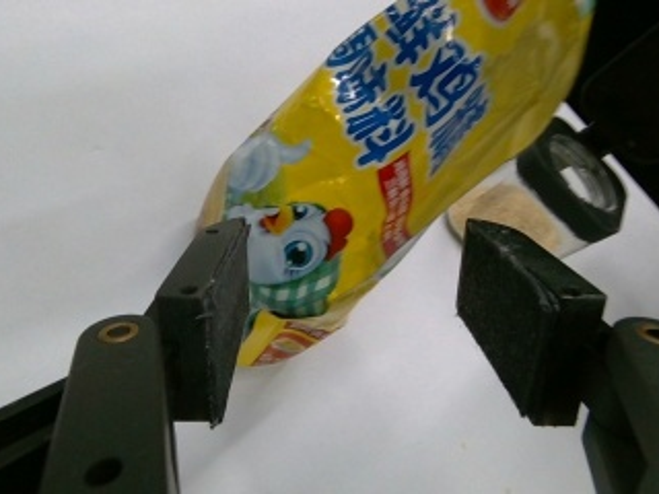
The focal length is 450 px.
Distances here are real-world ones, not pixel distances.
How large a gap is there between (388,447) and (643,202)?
46.1cm

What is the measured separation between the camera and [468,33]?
0.133m

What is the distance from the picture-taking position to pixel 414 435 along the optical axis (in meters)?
0.235

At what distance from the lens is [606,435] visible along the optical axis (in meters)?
0.069

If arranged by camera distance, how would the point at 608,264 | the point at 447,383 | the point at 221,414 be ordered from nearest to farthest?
the point at 221,414 < the point at 447,383 < the point at 608,264

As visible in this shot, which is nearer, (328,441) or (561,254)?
(328,441)

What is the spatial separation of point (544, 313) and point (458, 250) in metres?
0.252

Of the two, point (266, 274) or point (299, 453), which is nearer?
point (266, 274)

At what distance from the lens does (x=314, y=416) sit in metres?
0.210

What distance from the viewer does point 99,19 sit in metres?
0.253

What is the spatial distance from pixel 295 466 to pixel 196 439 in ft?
0.151

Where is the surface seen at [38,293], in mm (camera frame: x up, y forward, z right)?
(-19, 174, -117)

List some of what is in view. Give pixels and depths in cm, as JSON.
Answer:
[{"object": "pouch", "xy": [390, 134], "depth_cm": 14.3}]

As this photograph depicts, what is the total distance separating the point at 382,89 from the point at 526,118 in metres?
0.049

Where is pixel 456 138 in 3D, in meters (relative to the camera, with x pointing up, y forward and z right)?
(0.034, 0.142, 0.040)

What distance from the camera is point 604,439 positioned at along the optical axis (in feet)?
0.228

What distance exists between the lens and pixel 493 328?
0.304 ft

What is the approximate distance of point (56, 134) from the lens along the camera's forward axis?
0.208 metres
